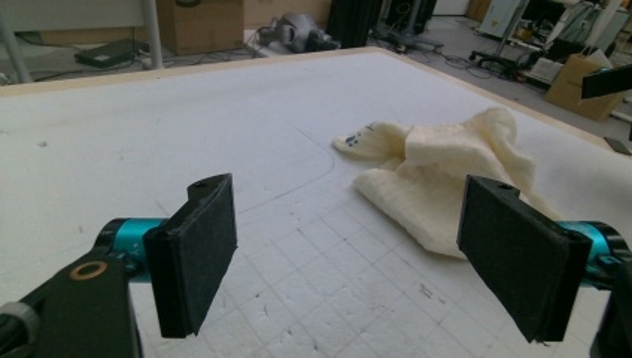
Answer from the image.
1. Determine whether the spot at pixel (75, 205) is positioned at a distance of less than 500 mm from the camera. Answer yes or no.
Yes
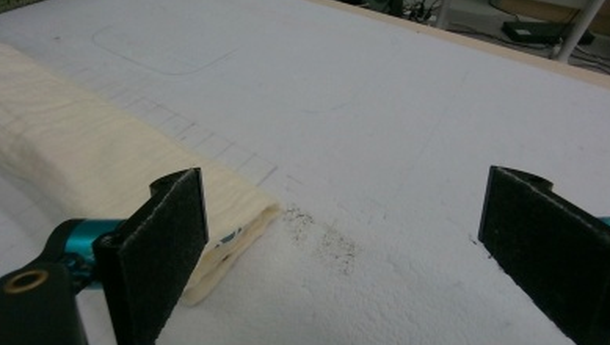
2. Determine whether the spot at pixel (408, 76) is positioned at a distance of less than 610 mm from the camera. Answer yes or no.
Yes
